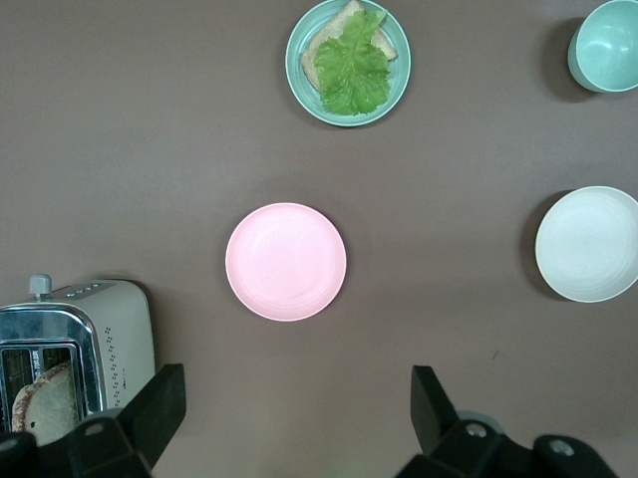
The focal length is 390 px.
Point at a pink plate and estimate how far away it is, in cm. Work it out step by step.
Location: (286, 251)
Edge pixels: (225, 262), (346, 262)
Size in the image = 346 - 225 = 121 px
Physical size ≈ 20.0 cm
Depth = focal length × physical size / size in the image = 390 × 20.0 / 121 = 64.5 cm
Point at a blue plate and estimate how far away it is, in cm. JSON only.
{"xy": [320, 15], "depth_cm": 61.0}
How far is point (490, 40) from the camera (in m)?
0.63
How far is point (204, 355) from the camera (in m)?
0.68
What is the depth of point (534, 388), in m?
0.70
